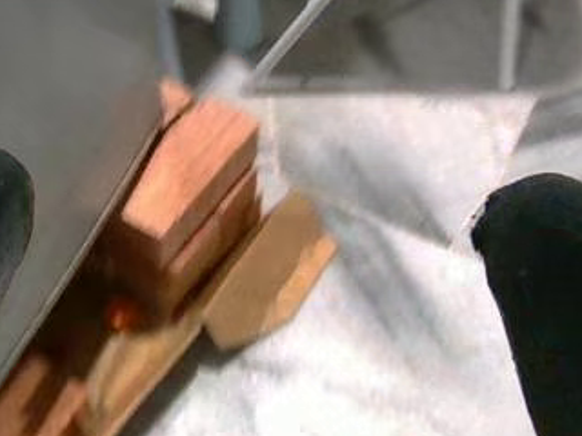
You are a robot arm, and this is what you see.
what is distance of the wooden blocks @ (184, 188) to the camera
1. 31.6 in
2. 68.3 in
1
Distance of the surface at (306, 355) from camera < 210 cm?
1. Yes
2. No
1
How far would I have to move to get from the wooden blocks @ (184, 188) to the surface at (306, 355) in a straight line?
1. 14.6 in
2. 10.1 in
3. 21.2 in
2
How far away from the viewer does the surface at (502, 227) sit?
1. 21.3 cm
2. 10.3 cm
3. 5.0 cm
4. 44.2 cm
2
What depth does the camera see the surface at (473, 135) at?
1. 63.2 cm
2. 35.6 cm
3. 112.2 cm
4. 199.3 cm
3
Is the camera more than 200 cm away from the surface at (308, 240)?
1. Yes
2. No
2
